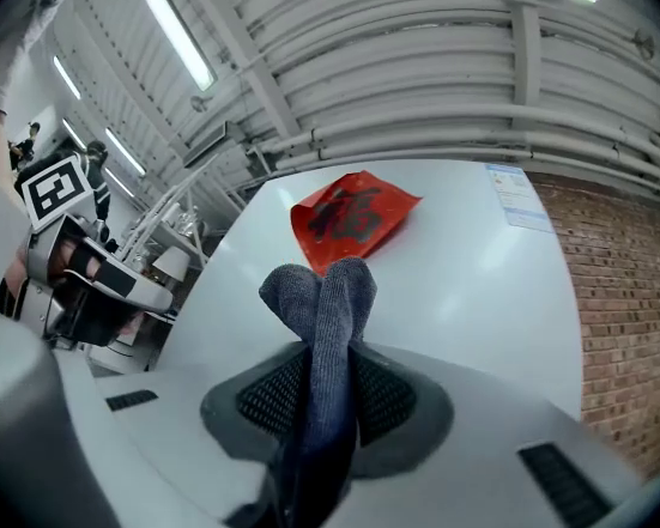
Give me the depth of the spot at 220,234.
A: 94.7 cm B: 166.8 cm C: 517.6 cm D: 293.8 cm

B

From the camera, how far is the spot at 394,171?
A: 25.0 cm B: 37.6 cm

A

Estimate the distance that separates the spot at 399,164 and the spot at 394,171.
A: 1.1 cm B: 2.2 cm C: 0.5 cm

B

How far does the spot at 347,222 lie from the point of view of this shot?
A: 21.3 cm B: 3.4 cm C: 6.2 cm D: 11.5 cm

A

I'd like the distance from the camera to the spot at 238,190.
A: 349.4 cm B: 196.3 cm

B

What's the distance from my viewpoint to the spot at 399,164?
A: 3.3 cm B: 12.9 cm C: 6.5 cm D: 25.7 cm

D

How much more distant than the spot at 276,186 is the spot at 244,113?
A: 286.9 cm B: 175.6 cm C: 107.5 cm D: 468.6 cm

C

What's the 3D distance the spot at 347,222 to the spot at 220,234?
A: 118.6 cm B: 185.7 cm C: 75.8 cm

B

